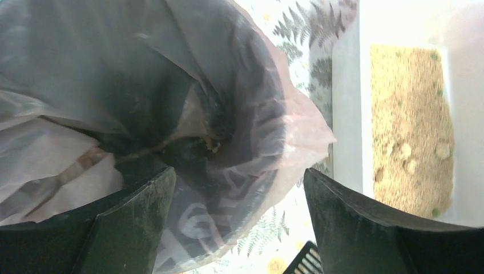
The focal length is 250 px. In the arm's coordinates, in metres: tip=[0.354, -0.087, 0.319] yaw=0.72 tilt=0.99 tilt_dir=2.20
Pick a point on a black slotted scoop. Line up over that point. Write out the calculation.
Black slotted scoop: pixel (303, 264)
Where the gripper would land: (227, 168)
Error right in the picture ≈ 0.159 m
Error up in the picture ≈ -0.178 m
Picture right, in the arm's axes = (cos(yaw), sin(yaw)) = (cos(0.72), sin(0.72)) = (0.752, 0.659)
Picture up, in the arm's axes = (-sin(yaw), cos(yaw)) = (-0.659, 0.752)
Move = error right × picture right + error up × picture up = 0.159 × (0.752, 0.659) + (-0.178) × (-0.659, 0.752) = (0.237, -0.029) m
Target = tip + move = (0.354, -0.087) + (0.237, -0.029) = (0.591, -0.116) m
Distance to move = √(0.237² + (-0.029)²) = 0.239 m
Lined up already (within 0.02 m)? 0.239 ≥ 0.02, so no
